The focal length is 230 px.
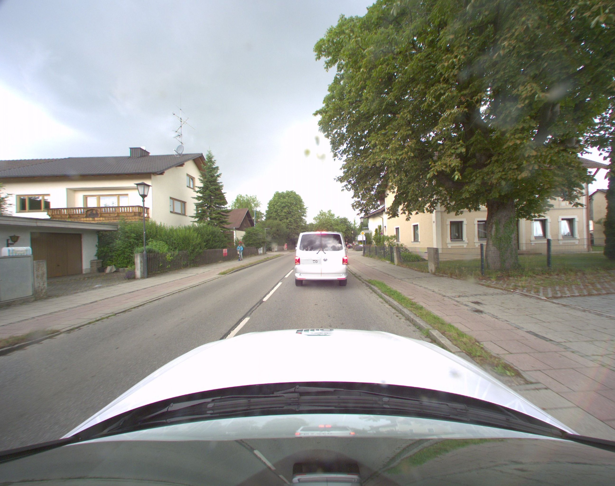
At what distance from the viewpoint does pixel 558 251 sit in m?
16.2

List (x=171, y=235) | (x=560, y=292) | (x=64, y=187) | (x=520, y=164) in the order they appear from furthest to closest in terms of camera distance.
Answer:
(x=64, y=187)
(x=171, y=235)
(x=560, y=292)
(x=520, y=164)

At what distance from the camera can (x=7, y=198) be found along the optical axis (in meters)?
14.7

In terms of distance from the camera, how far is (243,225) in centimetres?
4821

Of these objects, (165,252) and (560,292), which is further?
(165,252)

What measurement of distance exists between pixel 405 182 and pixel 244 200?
4832 centimetres

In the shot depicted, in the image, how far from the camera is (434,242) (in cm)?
1624

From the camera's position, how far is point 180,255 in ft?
43.2

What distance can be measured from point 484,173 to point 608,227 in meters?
9.66

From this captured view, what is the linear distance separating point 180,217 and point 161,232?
7.25 m

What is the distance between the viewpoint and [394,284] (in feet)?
25.1

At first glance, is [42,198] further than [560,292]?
Yes

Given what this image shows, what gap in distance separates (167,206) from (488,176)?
69.5ft

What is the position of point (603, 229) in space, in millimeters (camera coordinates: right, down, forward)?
(13208, -552, 10407)

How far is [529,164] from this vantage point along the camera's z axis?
215 inches

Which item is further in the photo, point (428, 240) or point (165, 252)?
point (428, 240)

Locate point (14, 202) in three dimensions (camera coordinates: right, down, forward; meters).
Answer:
(-22.44, -2.94, 17.36)

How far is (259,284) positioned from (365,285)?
403cm

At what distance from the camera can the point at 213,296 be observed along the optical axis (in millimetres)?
6859

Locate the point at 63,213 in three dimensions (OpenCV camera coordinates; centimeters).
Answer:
(-1824, -206, 1692)

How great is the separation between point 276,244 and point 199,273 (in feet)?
98.3

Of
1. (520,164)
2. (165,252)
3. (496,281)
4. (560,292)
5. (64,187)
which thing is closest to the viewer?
(520,164)

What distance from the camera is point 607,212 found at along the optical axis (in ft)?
34.0
